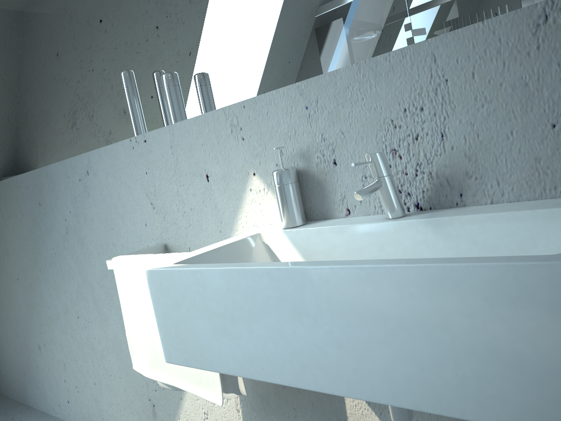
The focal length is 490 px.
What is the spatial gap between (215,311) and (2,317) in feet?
7.68

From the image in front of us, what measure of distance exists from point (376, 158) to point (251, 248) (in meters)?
0.39

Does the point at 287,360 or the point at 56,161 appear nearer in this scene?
the point at 287,360

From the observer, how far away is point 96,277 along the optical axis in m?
1.94

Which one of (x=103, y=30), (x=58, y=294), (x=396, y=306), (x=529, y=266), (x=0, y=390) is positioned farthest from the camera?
(x=0, y=390)

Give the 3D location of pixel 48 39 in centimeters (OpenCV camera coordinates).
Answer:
(-97, -71, 203)

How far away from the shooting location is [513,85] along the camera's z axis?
0.86 metres

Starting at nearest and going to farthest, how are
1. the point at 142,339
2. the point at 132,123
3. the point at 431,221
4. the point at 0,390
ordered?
the point at 431,221 → the point at 142,339 → the point at 132,123 → the point at 0,390

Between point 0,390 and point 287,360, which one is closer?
point 287,360

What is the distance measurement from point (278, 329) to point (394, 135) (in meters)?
0.49

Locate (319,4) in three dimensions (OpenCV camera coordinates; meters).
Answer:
(0.10, -0.51, 1.20)

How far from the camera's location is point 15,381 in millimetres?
2773

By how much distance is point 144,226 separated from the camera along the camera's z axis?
5.44ft

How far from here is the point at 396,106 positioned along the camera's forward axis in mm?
1004

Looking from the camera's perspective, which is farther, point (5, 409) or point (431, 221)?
point (5, 409)

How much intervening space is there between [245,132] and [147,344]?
67 cm

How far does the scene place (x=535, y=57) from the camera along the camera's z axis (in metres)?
0.83

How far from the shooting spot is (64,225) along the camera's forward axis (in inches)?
79.4

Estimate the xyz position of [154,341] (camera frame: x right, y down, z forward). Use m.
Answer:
(-0.36, 0.37, 1.39)

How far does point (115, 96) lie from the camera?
1814 millimetres

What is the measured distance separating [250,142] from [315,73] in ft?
0.80

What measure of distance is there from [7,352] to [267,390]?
2017 mm

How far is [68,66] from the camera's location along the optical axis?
1.97 meters
